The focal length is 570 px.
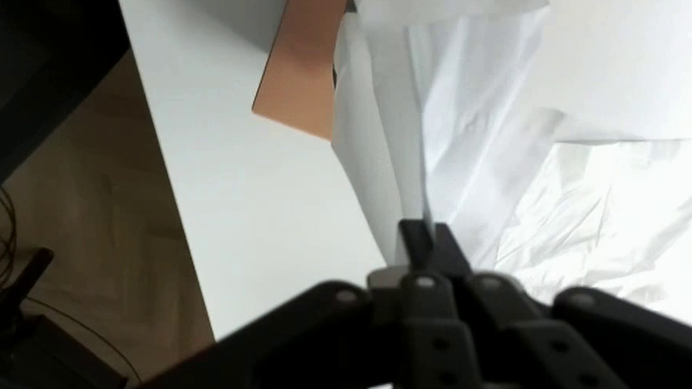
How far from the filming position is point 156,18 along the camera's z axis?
20.04 inches

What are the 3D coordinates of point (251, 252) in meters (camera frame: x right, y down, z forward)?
(-0.108, 0.067, 0.649)

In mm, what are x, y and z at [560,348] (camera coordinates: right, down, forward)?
(36, 26, 99)

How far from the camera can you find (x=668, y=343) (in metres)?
0.11

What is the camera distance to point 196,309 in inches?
67.04

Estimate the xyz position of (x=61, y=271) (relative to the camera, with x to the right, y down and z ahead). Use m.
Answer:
(-0.832, 0.226, 1.639)

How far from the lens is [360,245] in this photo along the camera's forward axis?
63.5 cm

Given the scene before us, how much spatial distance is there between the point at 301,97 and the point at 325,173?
0.576 ft

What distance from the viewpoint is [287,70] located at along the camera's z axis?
1.333ft

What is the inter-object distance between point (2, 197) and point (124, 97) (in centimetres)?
49.0

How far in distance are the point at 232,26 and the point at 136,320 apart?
4.746ft

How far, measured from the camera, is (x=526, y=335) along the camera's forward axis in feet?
0.34

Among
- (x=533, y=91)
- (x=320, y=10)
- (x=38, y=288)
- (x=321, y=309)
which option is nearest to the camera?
(x=321, y=309)

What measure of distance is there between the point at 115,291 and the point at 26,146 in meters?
1.22

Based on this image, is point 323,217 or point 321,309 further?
point 323,217

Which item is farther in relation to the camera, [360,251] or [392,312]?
[360,251]

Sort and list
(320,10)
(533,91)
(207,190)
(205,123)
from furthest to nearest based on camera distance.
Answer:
(207,190) → (205,123) → (533,91) → (320,10)

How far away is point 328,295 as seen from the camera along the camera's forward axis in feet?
0.39

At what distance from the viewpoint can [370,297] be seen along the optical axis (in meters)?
0.13

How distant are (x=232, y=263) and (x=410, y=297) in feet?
1.83

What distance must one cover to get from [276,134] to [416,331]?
47.8cm

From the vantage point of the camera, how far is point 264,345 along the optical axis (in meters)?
0.10

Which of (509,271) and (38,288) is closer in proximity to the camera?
(509,271)
